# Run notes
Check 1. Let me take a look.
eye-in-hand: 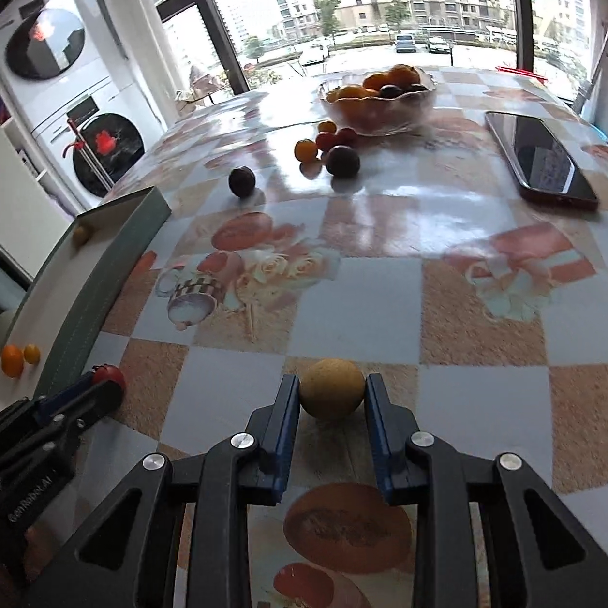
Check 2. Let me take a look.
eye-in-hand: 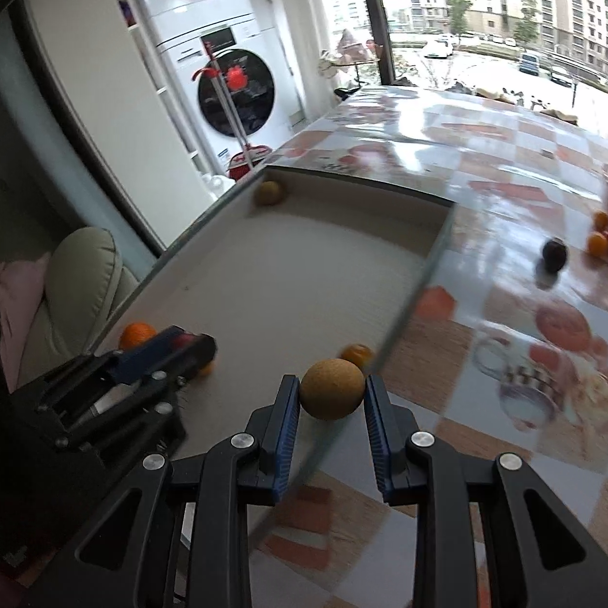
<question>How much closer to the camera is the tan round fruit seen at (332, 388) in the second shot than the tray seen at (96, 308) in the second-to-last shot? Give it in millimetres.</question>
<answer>86 millimetres</answer>
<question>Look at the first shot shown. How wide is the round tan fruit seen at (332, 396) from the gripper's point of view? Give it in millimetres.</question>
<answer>25 millimetres</answer>
